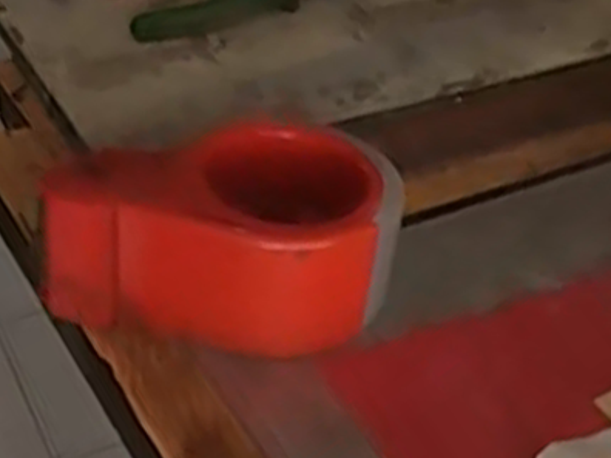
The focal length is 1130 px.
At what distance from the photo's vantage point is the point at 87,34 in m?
0.631

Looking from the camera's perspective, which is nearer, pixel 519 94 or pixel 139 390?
pixel 139 390

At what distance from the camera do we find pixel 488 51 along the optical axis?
2.163 feet

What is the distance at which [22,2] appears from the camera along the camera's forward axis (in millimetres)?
647

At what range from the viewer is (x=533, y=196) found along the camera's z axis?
556 millimetres

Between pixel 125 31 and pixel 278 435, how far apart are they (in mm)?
304

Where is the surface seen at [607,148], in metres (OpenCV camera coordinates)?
(0.155, -0.041, 0.596)

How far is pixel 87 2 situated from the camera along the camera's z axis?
653 millimetres

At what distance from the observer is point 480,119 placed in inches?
24.00

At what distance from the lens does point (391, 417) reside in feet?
1.391

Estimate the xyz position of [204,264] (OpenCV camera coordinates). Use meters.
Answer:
(-0.039, 0.014, 0.432)

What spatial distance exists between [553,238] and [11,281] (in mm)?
1261

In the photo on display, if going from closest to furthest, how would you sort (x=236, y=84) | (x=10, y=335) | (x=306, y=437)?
(x=306, y=437), (x=236, y=84), (x=10, y=335)

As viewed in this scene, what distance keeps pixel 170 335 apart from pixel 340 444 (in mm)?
86

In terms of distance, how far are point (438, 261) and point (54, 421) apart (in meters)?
1.099

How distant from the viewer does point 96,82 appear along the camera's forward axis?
0.602 m

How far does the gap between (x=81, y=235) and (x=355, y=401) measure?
123 mm

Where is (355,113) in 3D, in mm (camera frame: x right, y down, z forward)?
(26, -62, 604)

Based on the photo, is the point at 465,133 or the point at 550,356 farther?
the point at 465,133

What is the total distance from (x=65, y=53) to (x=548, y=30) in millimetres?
285

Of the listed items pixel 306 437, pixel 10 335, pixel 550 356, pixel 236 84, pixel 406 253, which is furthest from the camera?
pixel 10 335

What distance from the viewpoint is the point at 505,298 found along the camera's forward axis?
492 mm

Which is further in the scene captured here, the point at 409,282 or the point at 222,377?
the point at 409,282
